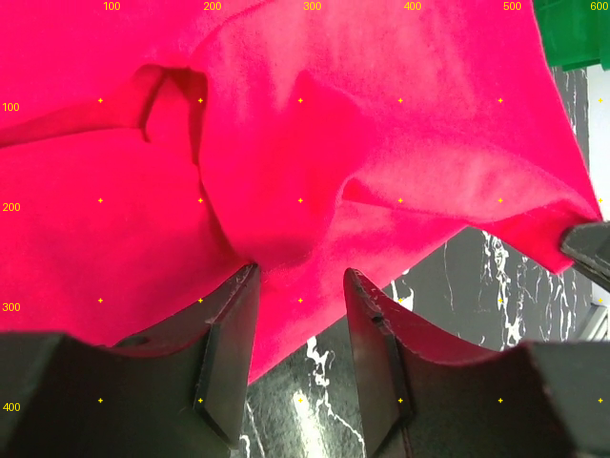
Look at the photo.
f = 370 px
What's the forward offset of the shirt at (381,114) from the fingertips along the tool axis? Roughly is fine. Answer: 51 mm.
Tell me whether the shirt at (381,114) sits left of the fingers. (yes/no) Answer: No.
